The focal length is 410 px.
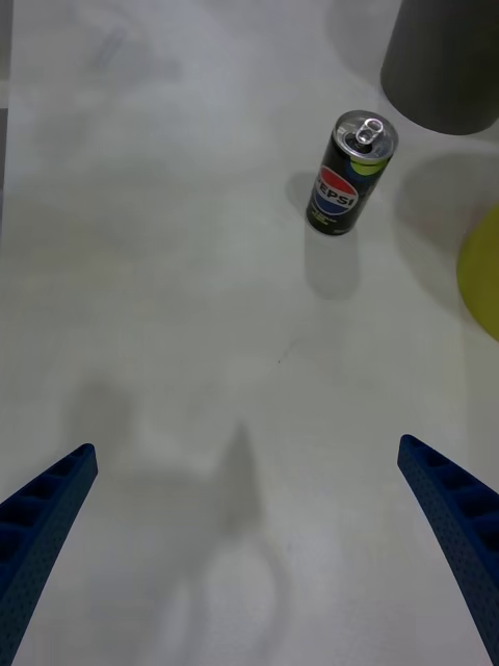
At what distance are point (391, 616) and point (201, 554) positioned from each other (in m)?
0.145

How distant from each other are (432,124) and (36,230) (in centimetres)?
44.0

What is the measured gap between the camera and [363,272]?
0.391m

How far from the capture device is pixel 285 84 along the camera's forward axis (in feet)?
1.549

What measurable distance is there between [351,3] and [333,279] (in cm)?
42.4

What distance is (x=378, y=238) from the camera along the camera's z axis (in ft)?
1.337

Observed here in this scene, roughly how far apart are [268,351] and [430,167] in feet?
0.952

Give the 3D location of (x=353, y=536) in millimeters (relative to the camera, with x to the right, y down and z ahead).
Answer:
(82, 151, 307)

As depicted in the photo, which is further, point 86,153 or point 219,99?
point 219,99

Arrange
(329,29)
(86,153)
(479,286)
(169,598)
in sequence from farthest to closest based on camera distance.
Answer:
(329,29)
(86,153)
(479,286)
(169,598)

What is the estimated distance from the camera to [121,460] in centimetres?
30.6

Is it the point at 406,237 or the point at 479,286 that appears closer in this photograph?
the point at 479,286

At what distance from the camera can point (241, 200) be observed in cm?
40.5

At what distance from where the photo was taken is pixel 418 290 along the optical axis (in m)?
0.391

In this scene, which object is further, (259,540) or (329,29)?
(329,29)

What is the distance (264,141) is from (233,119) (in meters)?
0.043

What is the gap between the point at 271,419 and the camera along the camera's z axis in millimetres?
330

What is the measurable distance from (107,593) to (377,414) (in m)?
0.242

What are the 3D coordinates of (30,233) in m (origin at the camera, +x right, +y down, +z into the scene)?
(-0.193, -0.092, 0.364)

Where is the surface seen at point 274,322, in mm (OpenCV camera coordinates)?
(26, -12, 362)

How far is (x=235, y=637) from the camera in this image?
27.4 centimetres

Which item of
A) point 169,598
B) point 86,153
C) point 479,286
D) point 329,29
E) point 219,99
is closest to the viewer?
point 169,598

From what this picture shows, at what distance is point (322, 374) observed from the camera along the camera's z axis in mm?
350
